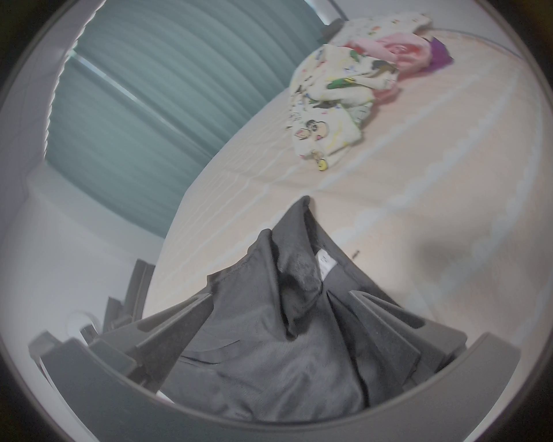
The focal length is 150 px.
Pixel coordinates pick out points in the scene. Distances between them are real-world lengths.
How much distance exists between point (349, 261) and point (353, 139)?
14.8cm

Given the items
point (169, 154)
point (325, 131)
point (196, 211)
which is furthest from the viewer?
point (169, 154)

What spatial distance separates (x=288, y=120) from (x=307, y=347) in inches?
17.61

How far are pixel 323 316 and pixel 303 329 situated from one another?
0.02 metres

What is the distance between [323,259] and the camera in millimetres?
127

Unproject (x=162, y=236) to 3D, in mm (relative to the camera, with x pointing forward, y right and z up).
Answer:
(2143, -1915, -251)

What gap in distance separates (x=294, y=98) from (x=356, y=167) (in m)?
0.24

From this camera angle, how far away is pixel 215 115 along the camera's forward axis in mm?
1171

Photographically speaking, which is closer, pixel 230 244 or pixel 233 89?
pixel 230 244

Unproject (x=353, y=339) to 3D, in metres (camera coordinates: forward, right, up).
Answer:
(0.078, 0.052, -0.080)

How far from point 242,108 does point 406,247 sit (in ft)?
5.18

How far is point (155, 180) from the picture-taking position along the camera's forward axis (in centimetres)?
149.5

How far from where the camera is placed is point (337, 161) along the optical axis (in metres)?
0.18

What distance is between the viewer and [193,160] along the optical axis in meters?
1.44

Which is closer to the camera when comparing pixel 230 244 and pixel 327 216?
pixel 327 216

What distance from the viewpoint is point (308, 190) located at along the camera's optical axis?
0.620ft

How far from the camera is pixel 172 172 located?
1.49 metres

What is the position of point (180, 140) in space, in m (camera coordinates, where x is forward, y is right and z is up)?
(1.256, -0.981, 0.829)

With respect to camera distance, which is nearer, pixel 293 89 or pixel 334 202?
pixel 334 202

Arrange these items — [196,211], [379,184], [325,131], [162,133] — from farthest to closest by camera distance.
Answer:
1. [162,133]
2. [196,211]
3. [325,131]
4. [379,184]

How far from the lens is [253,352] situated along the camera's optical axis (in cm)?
11.8

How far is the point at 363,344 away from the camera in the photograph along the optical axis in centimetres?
7.1

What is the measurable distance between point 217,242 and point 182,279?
0.549ft
